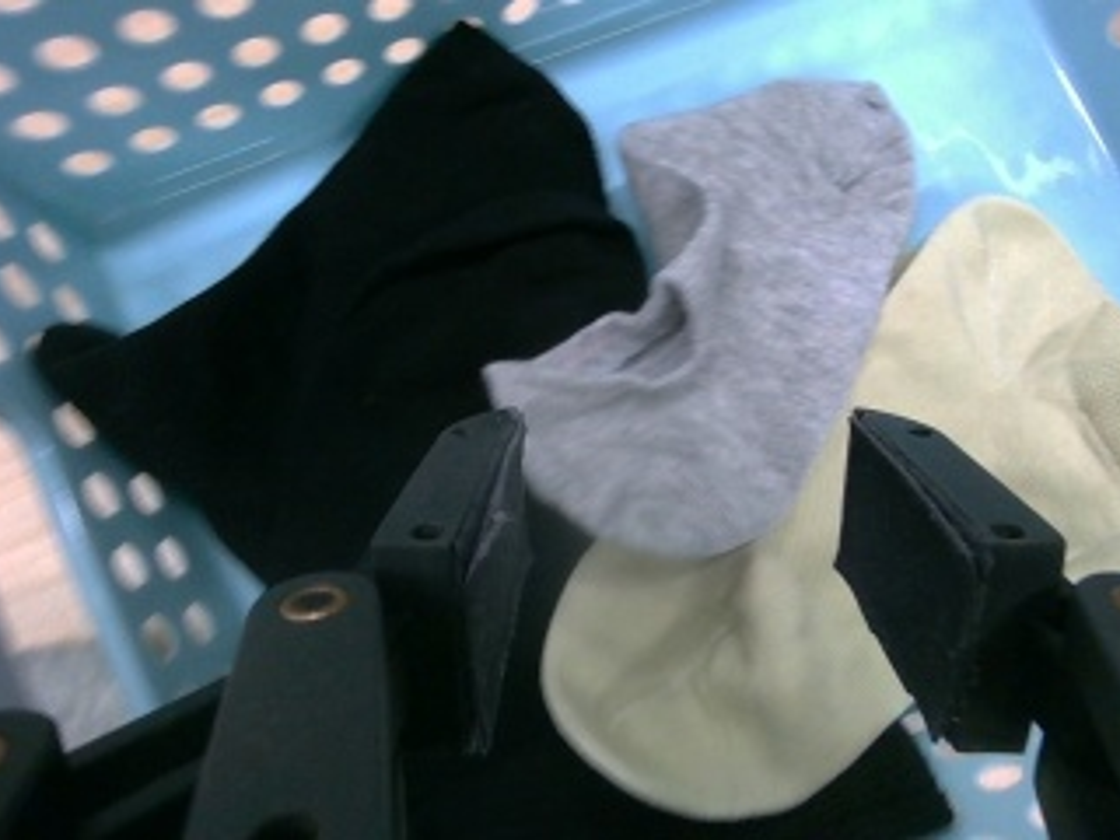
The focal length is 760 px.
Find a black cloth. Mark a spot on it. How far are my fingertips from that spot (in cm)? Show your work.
Where the fingertips would meet: pixel (681, 463), depth ≈ 11.2 cm
Black cloth: pixel (449, 253), depth ≈ 17.1 cm
Ahead = object depth − fingertip depth = 17.1 − 11.2 = 5.9 cm
Right of the fingertips ≈ -4.7 cm
Down from the fingertips ≈ -4.4 cm
Straight-line distance = √(ahead² + right² + down²) = √(5.9² + (-4.7)² + (-4.4)²) = 8.7 cm
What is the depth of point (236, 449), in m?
0.164
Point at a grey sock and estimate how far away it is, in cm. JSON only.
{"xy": [680, 404], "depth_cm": 17.4}
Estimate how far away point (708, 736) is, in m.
0.160
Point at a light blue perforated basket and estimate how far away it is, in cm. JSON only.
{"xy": [103, 134], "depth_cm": 16.0}
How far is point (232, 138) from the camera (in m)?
0.178
